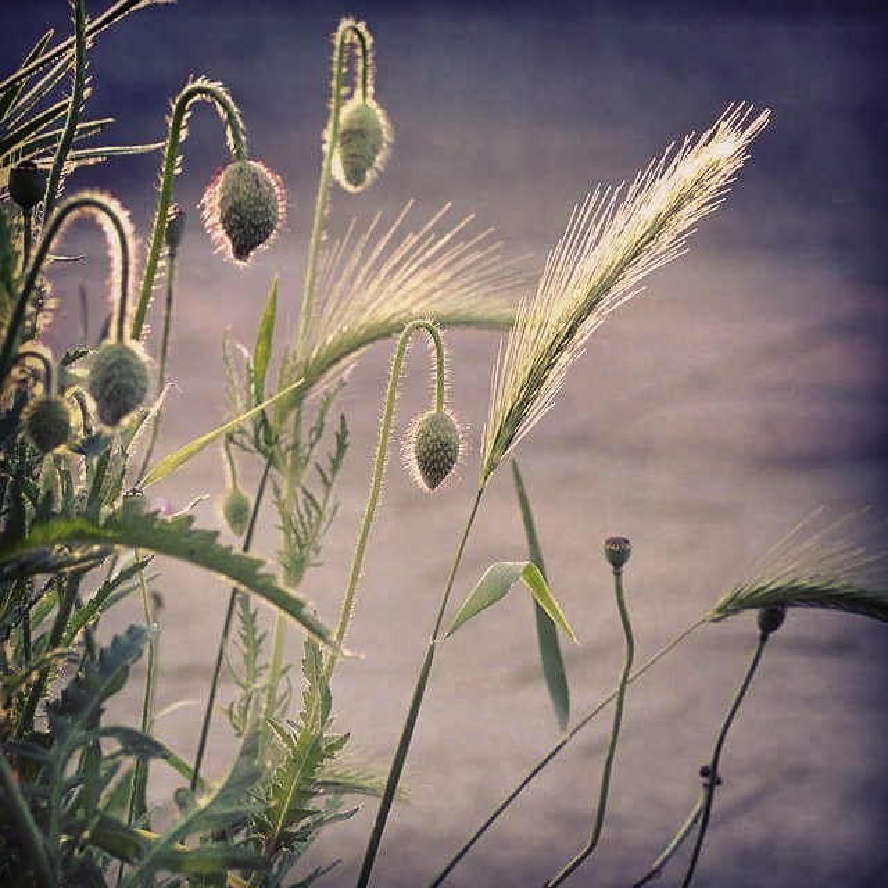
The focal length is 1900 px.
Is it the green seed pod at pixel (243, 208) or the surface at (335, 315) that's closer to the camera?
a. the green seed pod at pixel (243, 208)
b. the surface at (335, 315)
a.
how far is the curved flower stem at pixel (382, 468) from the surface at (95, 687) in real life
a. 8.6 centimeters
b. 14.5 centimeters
a.
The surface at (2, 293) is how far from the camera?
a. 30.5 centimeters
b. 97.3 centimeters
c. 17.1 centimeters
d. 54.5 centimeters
a.
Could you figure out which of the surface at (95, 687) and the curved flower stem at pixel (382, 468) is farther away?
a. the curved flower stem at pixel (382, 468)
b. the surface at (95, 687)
a.
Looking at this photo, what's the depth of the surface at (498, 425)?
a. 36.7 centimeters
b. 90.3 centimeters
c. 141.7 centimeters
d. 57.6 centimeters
a.
